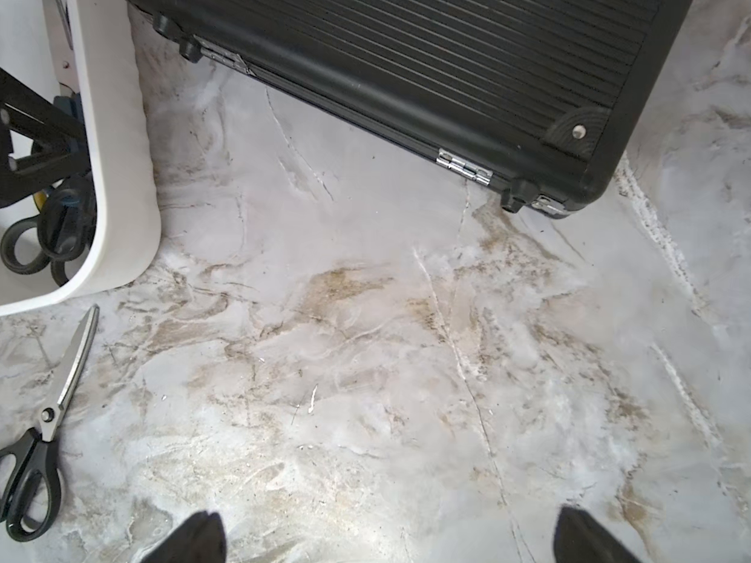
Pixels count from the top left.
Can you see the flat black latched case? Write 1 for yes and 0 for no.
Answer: 1
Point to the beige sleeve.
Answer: not found
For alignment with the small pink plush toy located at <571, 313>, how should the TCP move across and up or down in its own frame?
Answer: not in frame
